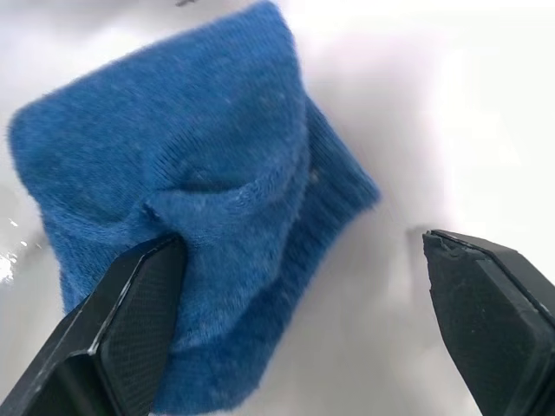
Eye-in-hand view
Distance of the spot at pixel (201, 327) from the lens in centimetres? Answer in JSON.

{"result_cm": 8.7}

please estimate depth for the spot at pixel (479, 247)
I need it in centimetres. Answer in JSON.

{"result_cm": 7.8}

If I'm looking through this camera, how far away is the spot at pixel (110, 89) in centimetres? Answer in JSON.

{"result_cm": 9.9}

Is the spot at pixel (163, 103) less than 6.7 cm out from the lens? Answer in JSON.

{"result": false}

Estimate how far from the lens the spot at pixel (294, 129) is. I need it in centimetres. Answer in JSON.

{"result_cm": 9.3}

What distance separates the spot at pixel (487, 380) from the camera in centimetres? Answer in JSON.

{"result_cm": 6.9}

